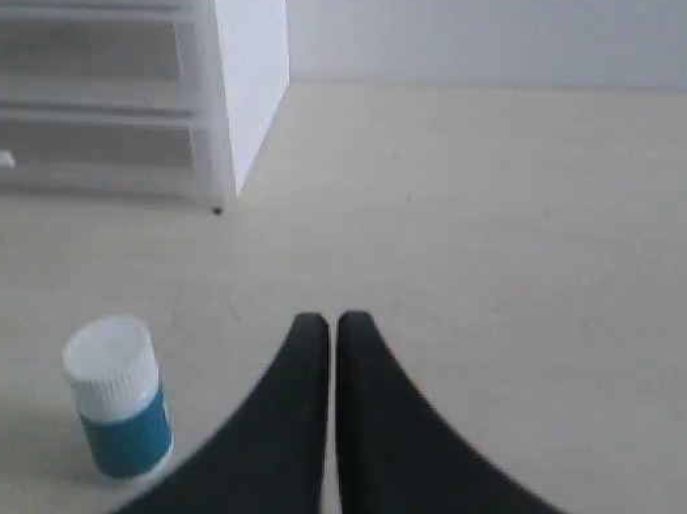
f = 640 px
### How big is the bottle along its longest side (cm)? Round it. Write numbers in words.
Eight centimetres.

